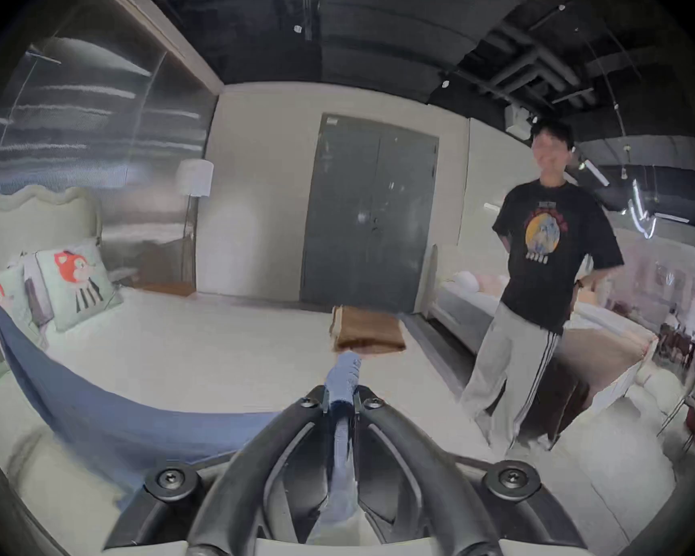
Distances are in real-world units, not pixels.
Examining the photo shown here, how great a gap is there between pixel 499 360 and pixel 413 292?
1.957m

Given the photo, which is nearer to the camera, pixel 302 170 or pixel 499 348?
pixel 499 348

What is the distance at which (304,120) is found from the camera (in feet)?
7.369

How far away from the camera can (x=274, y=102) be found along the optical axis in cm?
215.6

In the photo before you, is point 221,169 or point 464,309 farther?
point 221,169

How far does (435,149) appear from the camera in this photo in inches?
95.79

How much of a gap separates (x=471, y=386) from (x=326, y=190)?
231.0cm

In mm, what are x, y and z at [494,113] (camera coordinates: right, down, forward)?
(2166, -2467, 2347)

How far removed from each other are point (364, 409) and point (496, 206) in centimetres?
342.1

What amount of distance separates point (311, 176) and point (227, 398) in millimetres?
2428

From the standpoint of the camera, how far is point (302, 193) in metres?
2.437

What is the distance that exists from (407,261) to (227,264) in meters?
2.178

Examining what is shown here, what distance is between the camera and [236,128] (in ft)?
7.150

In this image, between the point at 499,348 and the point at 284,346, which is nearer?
the point at 284,346

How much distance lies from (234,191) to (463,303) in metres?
2.734

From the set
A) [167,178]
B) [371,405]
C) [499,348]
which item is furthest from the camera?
[167,178]

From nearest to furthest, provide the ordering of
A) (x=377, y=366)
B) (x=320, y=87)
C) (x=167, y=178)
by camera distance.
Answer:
(x=377, y=366), (x=167, y=178), (x=320, y=87)

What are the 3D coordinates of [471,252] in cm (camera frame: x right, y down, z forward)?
(151.9, -32.2, 254.8)

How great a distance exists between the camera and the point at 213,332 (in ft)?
2.434

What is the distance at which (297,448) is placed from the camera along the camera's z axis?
6.2 cm

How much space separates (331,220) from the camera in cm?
254.3

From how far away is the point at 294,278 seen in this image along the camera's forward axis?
8.667 feet

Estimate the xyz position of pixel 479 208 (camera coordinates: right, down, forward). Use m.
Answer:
(1.736, -0.939, 2.626)
